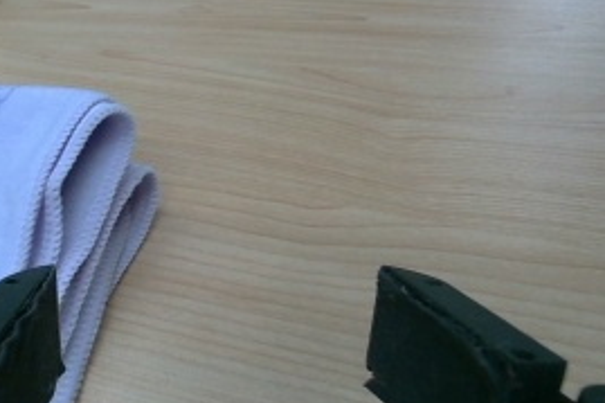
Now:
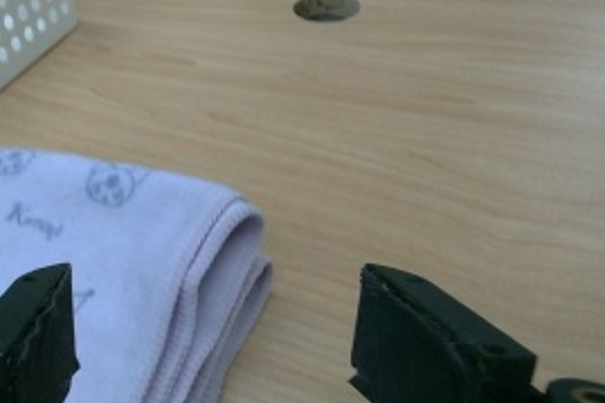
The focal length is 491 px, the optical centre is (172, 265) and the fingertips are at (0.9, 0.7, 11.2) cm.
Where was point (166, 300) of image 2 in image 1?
[28, 208]
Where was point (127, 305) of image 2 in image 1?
out of view
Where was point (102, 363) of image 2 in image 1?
out of view
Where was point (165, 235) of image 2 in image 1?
[29, 147]
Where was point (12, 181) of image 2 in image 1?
out of view
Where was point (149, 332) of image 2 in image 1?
[13, 245]
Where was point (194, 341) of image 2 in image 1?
[64, 251]
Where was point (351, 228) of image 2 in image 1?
[244, 142]
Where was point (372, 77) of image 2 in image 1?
[266, 4]
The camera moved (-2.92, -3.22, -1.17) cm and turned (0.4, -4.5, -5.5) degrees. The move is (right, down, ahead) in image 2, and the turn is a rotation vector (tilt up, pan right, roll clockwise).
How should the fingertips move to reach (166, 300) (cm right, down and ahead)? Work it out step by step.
In image 1: (28, 208)
Lens distortion: small
With the camera's turn undone = (28, 208) rotated by (-0.4, 4.5, 5.5) degrees = (75, 201)
Disparity in y = 201 - 300 = -99 px
Pixels from centre = 201 - 265 = -64 px
Depth = (focal length · move down - pixels from centre · move ahead) / disparity = (491 · (-3.22) - (-64) · (-1.17)) / (-99) = (-1581.02 - 74.88) / (-99) = -1655.9 / (-99) = 16.7 cm
Right of the camera = (x - centre x) · depth / focal length = (166 - 172) · 16.7 / 491 = -0.2 cm
Down from the camera = (y - centre y) · depth / focal length = (300 - 265) · 16.7 / 491 = 1.2 cm
Offset = (right, down, depth) - fingertips = (-0.2, 1.2, 16.7) - (0.9, 0.7, 11.2) = (-1.1, 0.5, 5.5) cm
Is that point where the fingertips would close? no
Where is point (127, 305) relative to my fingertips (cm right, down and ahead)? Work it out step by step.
In image 1: out of view, so can't triangulate
Depth by eye ≈ 18.2 cm
Right of the camera = (x - centre x) · depth / focal length = (127 - 172) · 18.2 / 491 = -1.7 cm
Down from the camera = (y - centre y) · depth / focal length = (305 - 265) · 18.2 / 491 = 1.5 cm
Offset = (right, down, depth) - fingertips = (-1.7, 1.5, 18.2) - (0.9, 0.7, 11.2) = (-2.6, 0.8, 7.0) cm
Is that point where the fingertips would close? no
